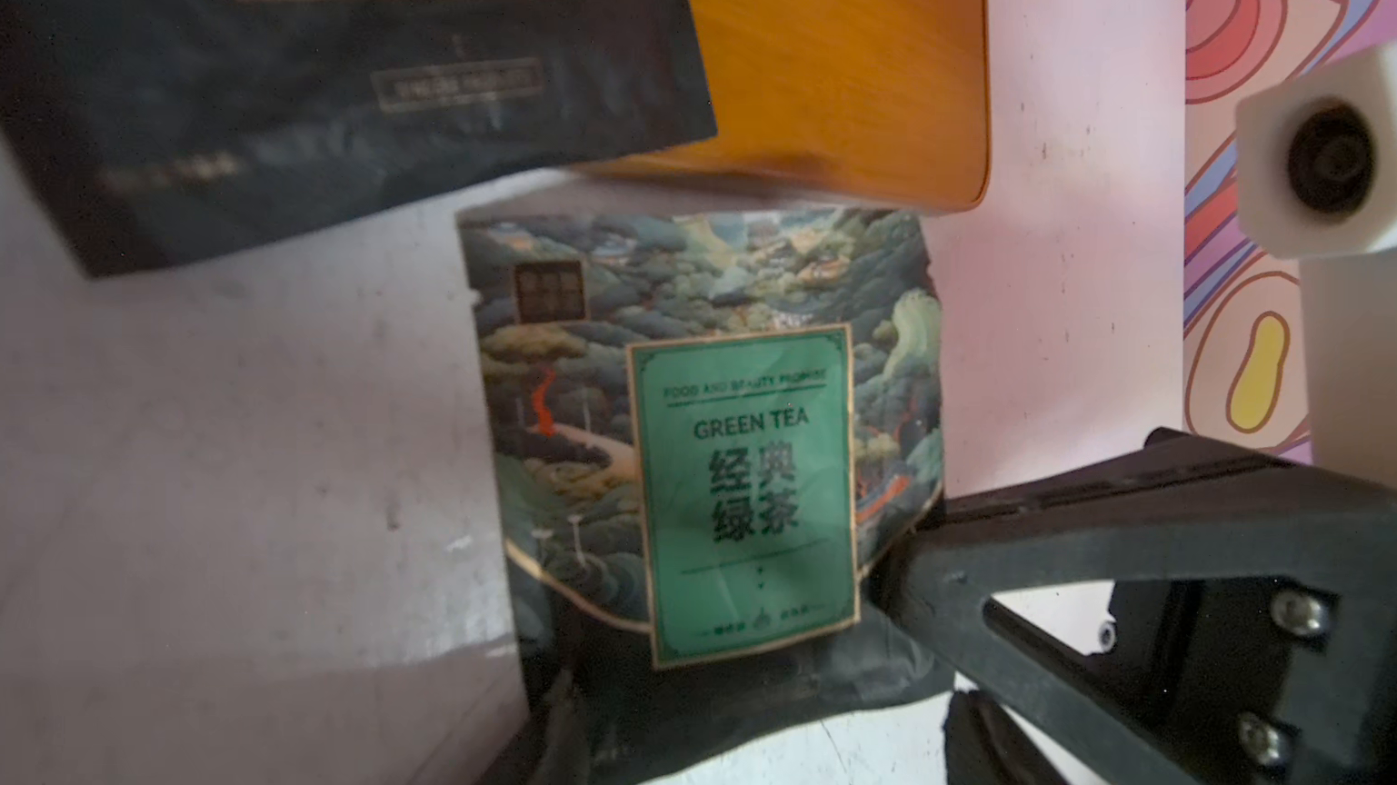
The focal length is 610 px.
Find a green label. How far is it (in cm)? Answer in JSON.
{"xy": [740, 405], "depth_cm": 9.5}
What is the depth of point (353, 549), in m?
0.08
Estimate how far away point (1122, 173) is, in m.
0.33
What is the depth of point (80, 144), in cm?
5.0
